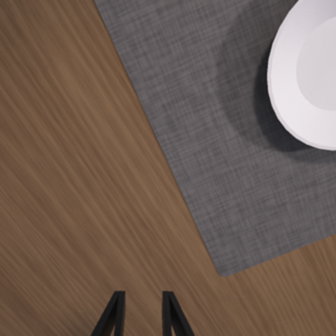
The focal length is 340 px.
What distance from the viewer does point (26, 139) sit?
295 millimetres

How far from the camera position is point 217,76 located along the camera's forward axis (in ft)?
0.95

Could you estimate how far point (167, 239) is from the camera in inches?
13.50

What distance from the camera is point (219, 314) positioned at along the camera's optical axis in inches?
15.05

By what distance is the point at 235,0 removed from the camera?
10.66 inches

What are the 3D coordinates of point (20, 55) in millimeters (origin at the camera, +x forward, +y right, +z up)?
(271, -119, 91)

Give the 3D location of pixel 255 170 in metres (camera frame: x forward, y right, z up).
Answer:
(0.324, 0.083, -0.002)

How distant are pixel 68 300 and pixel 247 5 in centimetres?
33.0

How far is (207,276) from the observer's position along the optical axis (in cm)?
36.3

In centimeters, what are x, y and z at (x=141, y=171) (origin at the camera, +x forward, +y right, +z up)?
(31.5, -2.4, -0.3)

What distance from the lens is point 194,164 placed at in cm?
31.6

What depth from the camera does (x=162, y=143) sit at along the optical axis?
12.05 inches

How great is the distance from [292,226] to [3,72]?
11.99 inches

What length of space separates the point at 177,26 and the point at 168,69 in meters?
0.03

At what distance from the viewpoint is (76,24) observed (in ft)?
0.88
